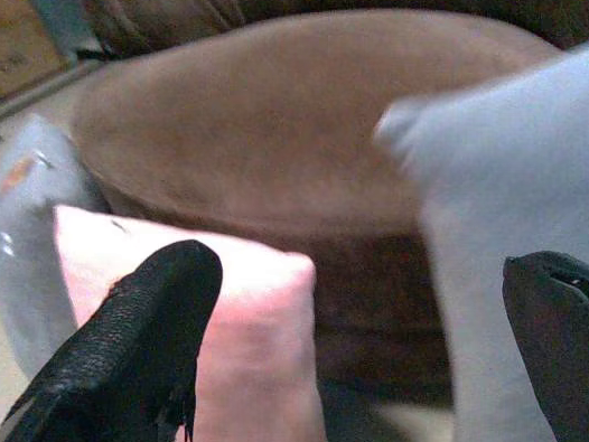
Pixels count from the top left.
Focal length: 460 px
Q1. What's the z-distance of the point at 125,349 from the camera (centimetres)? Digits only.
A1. 6

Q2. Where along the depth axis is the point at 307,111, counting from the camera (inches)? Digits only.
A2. 17

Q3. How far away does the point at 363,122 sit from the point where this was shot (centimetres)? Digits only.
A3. 40

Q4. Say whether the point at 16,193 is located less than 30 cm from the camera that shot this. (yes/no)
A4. No.

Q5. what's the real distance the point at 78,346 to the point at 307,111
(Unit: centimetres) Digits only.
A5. 39

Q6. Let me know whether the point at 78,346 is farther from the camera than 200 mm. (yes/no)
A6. No.

